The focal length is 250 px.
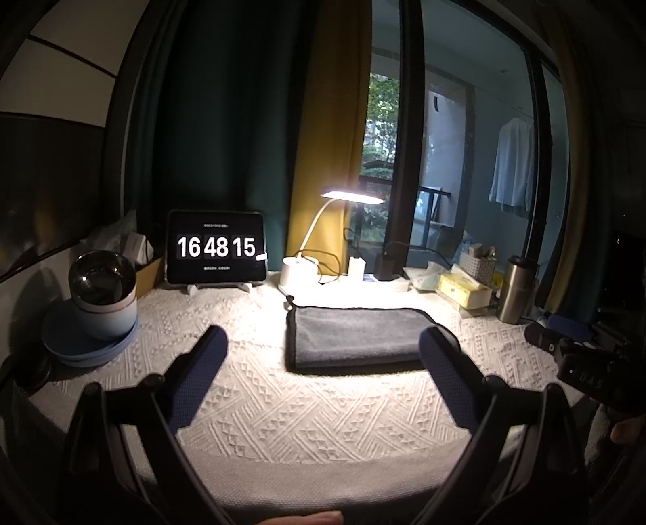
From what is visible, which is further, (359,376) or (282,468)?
(359,376)

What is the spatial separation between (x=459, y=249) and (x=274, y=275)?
590 millimetres

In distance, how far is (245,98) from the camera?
19.71 inches

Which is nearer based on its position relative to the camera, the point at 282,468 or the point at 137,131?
the point at 282,468

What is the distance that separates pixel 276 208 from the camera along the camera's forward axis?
0.629 m

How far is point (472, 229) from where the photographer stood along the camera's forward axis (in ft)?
7.159

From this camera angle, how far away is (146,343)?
0.996 ft

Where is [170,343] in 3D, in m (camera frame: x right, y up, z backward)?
(-0.239, -0.132, -0.324)

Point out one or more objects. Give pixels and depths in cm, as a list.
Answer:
- grey towel (355,337): 41.0 cm
- tablet clock (216,246): 55.1 cm
- lit desk lamp (351,197): 46.1 cm

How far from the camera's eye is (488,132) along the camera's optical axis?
71.40 inches

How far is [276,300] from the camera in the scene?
0.535 m

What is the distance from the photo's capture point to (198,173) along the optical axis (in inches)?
21.48

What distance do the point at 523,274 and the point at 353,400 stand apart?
0.487m

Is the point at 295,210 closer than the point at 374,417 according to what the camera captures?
No

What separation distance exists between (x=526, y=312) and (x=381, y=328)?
413 mm

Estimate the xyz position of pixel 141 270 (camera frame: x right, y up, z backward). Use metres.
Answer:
(-0.367, -0.020, -0.409)

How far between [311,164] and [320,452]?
0.569 metres

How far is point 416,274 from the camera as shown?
0.711 m
